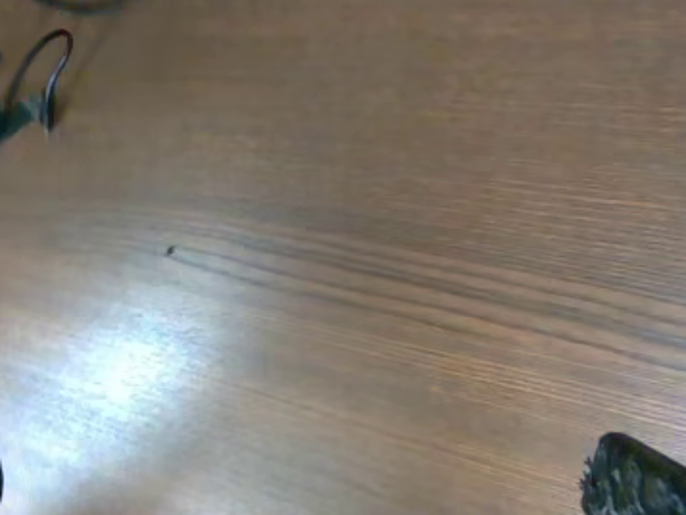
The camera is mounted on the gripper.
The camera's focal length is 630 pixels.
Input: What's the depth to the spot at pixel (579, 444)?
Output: 30.3 cm, roughly.
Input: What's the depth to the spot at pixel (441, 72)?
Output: 28.6 cm, roughly.
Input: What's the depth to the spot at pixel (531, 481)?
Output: 31.7 cm, roughly.
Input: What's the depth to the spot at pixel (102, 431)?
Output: 44.6 cm, roughly.
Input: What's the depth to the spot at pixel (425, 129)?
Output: 29.6 cm, roughly.
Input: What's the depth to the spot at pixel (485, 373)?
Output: 31.3 cm, roughly.
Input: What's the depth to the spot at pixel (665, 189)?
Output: 26.1 cm.
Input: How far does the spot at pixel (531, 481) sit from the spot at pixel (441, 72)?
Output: I'd say 20.3 cm.
